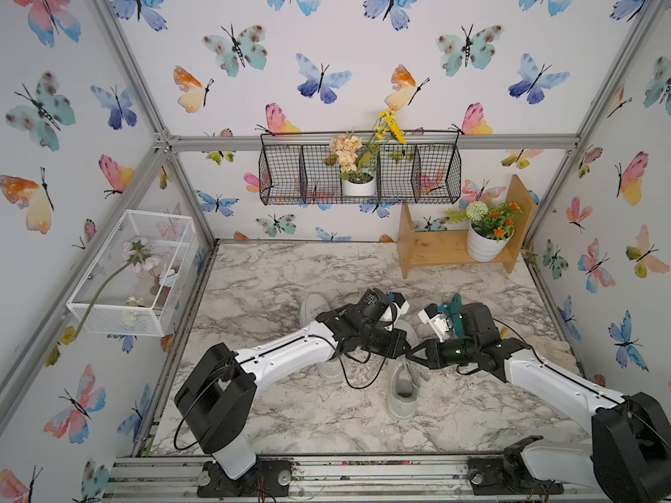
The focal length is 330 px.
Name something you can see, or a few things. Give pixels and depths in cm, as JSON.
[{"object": "white wire mesh basket", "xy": [149, 279], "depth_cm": 74.4}, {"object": "wooden shelf stand", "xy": [430, 248], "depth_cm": 111.5}, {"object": "white pot orange flowers", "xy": [489, 230], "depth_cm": 102.3}]
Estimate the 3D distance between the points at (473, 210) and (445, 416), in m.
0.592
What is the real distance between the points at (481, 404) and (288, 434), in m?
0.498
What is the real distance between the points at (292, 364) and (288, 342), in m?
0.035
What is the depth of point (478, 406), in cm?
86.0
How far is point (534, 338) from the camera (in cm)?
98.1
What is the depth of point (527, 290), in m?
1.094
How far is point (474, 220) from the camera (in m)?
1.019
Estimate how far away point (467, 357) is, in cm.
72.1
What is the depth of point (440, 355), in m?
0.739
